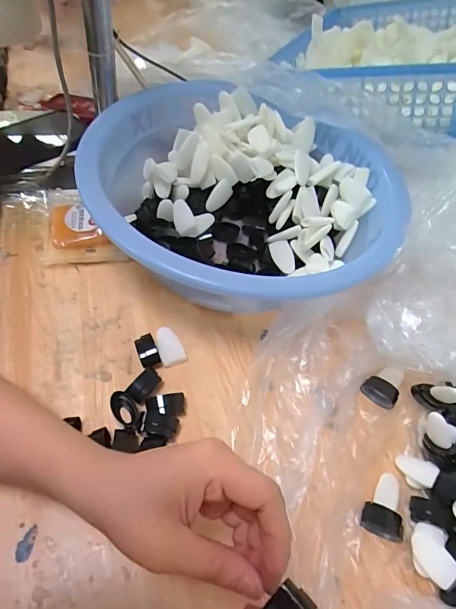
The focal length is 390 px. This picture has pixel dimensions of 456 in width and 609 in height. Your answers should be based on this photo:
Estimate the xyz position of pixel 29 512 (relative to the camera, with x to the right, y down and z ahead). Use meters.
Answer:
(-0.150, 0.157, 0.297)

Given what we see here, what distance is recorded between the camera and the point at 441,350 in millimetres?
348

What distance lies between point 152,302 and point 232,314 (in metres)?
0.088

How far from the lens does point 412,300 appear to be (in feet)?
1.298

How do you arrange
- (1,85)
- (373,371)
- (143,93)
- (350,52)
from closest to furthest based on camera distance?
(373,371) < (143,93) < (1,85) < (350,52)

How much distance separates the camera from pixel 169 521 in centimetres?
20.4

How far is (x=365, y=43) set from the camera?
0.685 meters

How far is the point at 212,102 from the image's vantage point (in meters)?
0.536

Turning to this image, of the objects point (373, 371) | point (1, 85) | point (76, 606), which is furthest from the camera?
point (1, 85)

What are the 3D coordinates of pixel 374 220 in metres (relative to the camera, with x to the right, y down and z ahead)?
(0.167, -0.096, 0.450)

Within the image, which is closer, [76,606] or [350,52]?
[76,606]

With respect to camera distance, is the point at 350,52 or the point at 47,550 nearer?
the point at 47,550

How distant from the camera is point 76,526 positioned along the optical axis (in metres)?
0.294

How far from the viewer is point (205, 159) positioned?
49.5 cm

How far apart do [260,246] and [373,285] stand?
14.9cm

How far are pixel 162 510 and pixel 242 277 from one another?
0.181 m

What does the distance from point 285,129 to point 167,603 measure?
1.681 feet

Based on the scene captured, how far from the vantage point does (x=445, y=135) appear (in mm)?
490

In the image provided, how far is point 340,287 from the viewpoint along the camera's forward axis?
0.333m

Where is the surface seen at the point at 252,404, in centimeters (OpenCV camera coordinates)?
(2.2, 8.9, 35.2)

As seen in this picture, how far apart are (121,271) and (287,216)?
204 millimetres

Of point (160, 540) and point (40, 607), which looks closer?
point (160, 540)

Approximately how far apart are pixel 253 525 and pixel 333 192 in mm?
396
